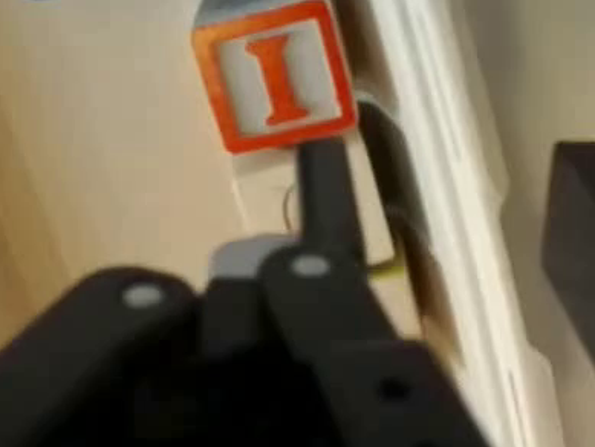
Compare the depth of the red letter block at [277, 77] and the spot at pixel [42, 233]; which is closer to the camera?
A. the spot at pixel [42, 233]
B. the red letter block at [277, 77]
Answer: B
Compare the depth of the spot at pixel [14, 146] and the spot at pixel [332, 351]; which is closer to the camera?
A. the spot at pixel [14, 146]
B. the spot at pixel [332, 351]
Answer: B
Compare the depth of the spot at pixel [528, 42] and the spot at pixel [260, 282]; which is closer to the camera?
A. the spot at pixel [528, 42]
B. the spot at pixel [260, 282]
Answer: B
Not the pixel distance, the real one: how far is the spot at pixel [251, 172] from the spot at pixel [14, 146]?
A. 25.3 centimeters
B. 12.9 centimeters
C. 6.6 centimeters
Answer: C
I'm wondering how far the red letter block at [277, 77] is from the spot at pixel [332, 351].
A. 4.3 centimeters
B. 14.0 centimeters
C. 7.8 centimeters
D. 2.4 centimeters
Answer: B
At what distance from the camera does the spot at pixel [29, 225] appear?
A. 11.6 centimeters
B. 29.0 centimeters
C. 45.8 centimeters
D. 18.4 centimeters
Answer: B
